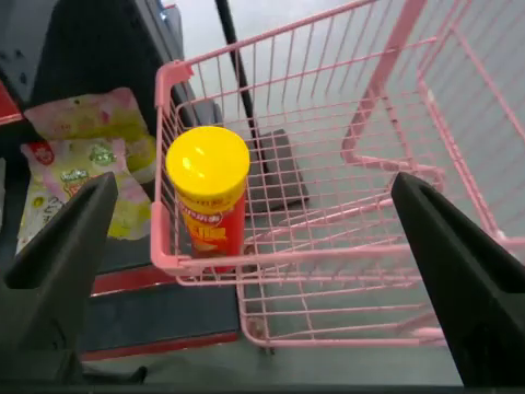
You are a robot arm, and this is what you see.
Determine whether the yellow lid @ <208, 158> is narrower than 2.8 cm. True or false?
False
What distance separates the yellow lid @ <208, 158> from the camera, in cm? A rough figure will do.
29
